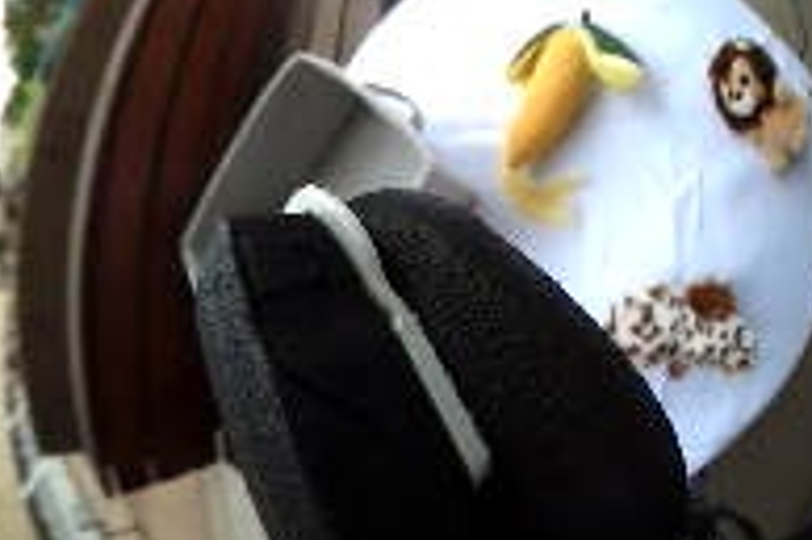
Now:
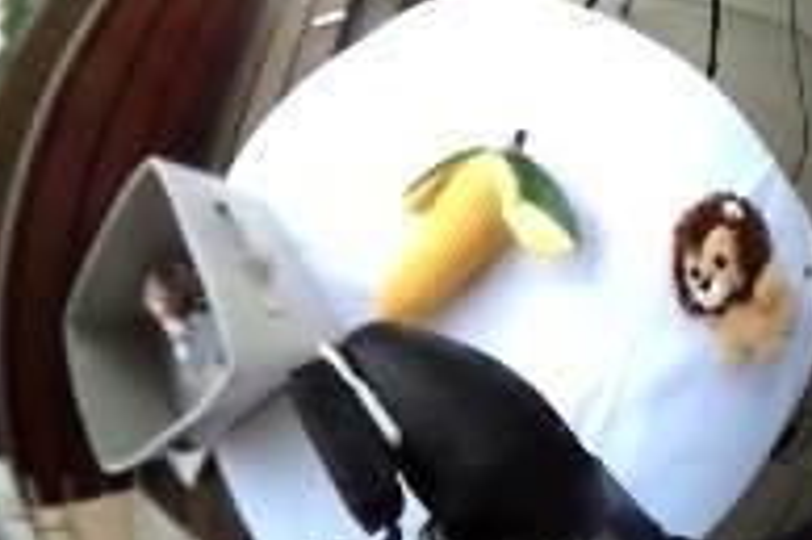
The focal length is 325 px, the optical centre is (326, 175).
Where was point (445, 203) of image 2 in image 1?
[544, 65]
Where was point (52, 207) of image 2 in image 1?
[125, 188]
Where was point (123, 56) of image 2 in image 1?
[176, 41]
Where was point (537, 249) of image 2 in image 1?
[620, 83]
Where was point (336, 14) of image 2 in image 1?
out of view
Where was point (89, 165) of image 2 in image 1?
[158, 145]
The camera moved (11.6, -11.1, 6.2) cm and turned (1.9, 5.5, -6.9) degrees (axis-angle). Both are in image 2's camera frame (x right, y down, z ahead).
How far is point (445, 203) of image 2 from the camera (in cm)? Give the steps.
Same point in image 1: (544, 65)
Lens distortion: too large to triangulate
Depth by eye ≈ 27.0 cm
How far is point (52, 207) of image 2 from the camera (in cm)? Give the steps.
Same point in image 1: (125, 188)
Lens distortion: too large to triangulate
Depth by eye ≈ 82.0 cm
